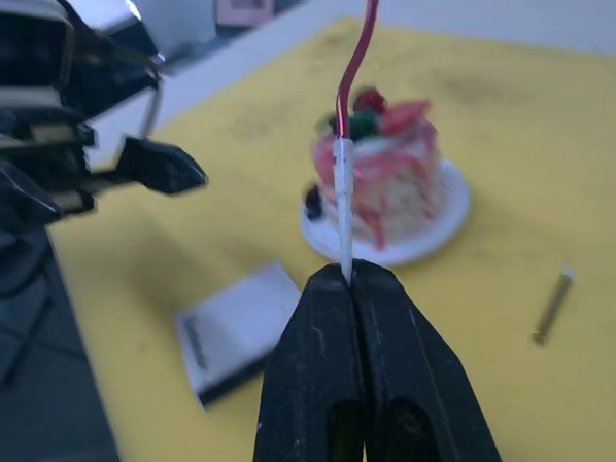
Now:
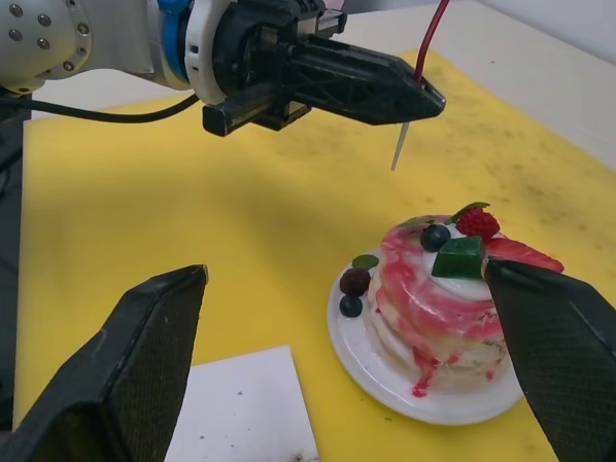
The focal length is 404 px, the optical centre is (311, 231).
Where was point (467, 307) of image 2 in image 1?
[374, 158]
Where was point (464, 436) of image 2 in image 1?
[428, 268]
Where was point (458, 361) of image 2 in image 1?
[389, 204]
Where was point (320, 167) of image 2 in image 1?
[273, 136]
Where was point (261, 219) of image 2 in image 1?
[236, 189]
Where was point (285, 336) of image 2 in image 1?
[275, 256]
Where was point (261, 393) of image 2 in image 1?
[264, 296]
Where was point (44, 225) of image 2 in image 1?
[75, 258]
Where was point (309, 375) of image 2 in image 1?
[299, 273]
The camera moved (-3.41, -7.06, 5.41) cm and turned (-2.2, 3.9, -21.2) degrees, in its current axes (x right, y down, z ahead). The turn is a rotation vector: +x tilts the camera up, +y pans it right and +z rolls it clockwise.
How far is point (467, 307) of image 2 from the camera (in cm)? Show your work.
In image 1: (374, 158)
Lens distortion: small
Without the rotation = (374, 158) rotated by (2.2, -3.9, 21.2) degrees = (372, 166)
Shift in y = 166 − 307 = -141 px
Pixels from centre = 166 − 231 = -65 px
Depth = (focal length × move down − pixels from centre × move ahead) / shift = (404 × (-7.06) − (-65) × 5.41) / (-141) = (-2852.24 − (-351.65)) / (-141) = -2500.59 / (-141) = 17.7 cm
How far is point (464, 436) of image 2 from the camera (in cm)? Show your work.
In image 1: (428, 268)
Lens distortion: small
Without the rotation = (428, 268) rotated by (2.2, -3.9, 21.2) degrees = (381, 286)
Shift in y = 286 − 436 = -150 px
Pixels from centre = 286 − 231 = 55 px
Depth = (focal length × move down − pixels from centre × move ahead) / shift = (404 × (-7.06) − 55 × 5.41) / (-150) = (-2852.24 − 297.55) / (-150) = -3149.79 / (-150) = 21.0 cm
